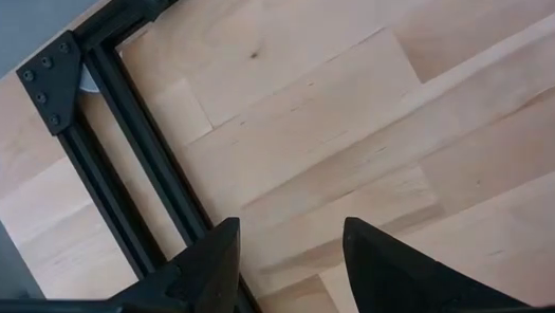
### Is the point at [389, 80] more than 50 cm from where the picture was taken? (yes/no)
No

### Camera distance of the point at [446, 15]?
Approximately 23.9 cm.

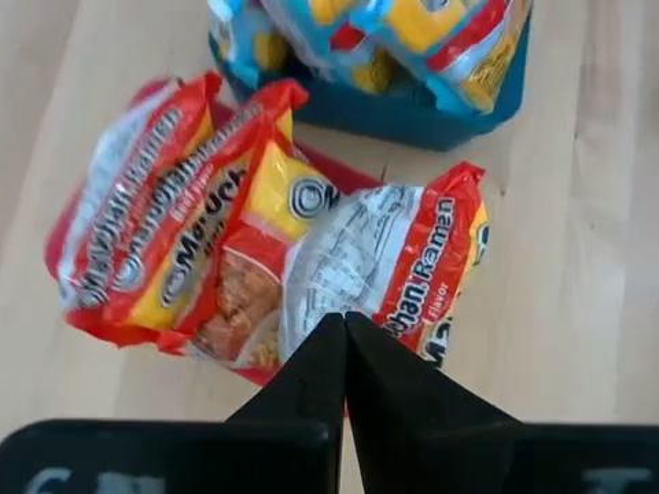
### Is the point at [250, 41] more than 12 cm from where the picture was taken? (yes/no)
Yes

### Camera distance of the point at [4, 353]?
Approximately 26.5 cm.

